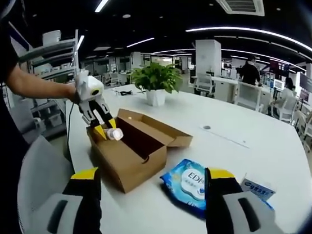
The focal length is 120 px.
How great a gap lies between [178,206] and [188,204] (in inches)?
1.46

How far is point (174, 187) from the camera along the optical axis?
0.25 m

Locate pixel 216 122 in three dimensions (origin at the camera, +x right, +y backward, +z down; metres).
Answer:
(0.345, -0.618, 0.030)

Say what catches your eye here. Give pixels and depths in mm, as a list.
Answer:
- bottle (113, 134): 290 mm
- table (242, 153): 368 mm
- box (134, 151): 432 mm
- potted plant (157, 83): 801 mm
- wipes pack (194, 184): 248 mm

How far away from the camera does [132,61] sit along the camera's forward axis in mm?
5879

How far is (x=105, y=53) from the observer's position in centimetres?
546.8

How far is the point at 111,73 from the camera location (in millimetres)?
5748

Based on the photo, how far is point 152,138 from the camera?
0.36 metres

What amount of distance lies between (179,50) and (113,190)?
6.67 metres

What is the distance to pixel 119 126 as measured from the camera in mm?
513

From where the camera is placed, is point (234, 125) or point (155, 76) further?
point (155, 76)

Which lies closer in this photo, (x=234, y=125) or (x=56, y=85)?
(x=56, y=85)

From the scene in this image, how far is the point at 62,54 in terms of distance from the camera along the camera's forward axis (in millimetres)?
2276

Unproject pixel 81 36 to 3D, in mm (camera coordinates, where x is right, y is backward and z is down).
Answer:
(-2698, -2934, -2946)

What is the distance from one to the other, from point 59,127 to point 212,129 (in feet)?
8.61

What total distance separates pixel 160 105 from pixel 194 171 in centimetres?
66.0

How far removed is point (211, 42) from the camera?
14.326 feet

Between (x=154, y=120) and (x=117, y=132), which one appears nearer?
(x=117, y=132)
